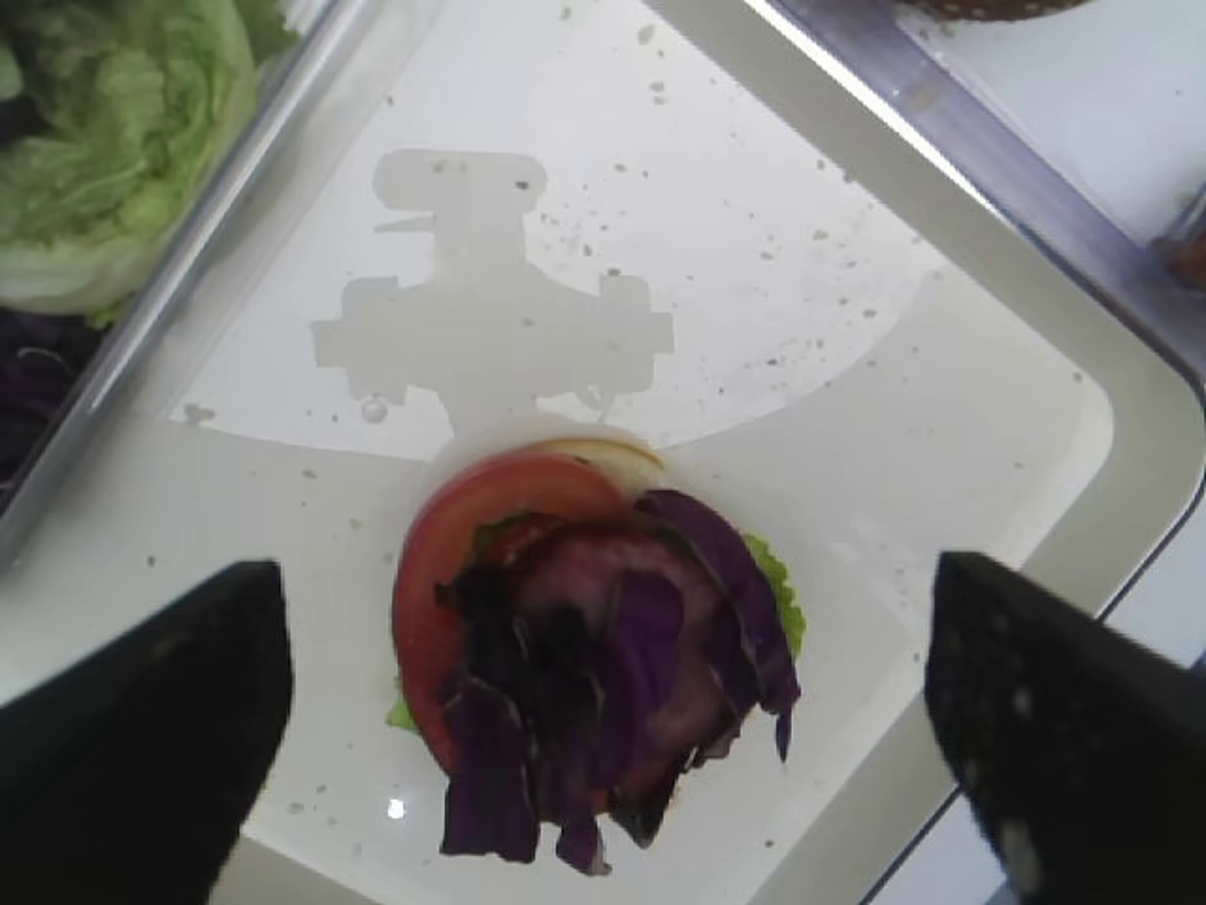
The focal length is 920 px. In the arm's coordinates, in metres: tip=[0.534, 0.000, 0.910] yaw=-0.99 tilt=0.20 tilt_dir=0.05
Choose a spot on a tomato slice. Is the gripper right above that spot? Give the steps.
Tomato slice: pixel (541, 481)
Going straight down, the gripper lands at: (560, 440)
Offset right in the picture ~ -0.005 m
Offset up in the picture ~ -0.008 m
Picture right, in the arm's axes = (cos(yaw), sin(yaw)) = (cos(-0.99), sin(-0.99)) = (0.549, -0.836)
Picture up, in the arm's axes = (-sin(yaw), cos(yaw)) = (0.836, 0.549)
Move = offset right * picture right + offset up * picture up = -0.005 * (0.549, -0.836) + (-0.008) * (0.836, 0.549) = (-0.009, 0.000) m
New position = tip + move = (0.534, 0.000) + (-0.009, 0.000) = (0.525, 0.000) m
Length of the move = sqrt((-0.009)**2 + 0.000**2) = 0.009 m
Lined up (within 0.02 m)? 0.009 < 0.02, so yes
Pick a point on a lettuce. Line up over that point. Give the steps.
Lettuce: pixel (140, 85)
Going straight down, the gripper lands at: (560, 440)
Offset right in the picture ~ -0.086 m
Offset up in the picture ~ 0.079 m
Picture right, in the arm's axes = (cos(yaw), sin(yaw)) = (cos(-0.99), sin(-0.99)) = (0.549, -0.836)
Picture up, in the arm's axes = (-sin(yaw), cos(yaw)) = (0.836, 0.549)
Move = offset right * picture right + offset up * picture up = -0.086 * (0.549, -0.836) + 0.079 * (0.836, 0.549) = (0.019, 0.115) m
New position = tip + move = (0.534, 0.000) + (0.019, 0.115) = (0.553, 0.115) m
Length of the move = sqrt(0.019**2 + 0.115**2) = 0.117 m
Lined up before moving (within 0.02 m)? 0.117 >= 0.02, so no
